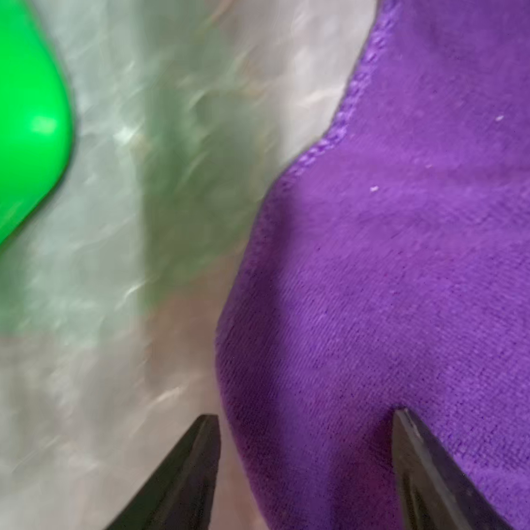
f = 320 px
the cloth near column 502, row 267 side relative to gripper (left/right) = right
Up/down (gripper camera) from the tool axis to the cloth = up
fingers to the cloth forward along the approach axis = 1 cm
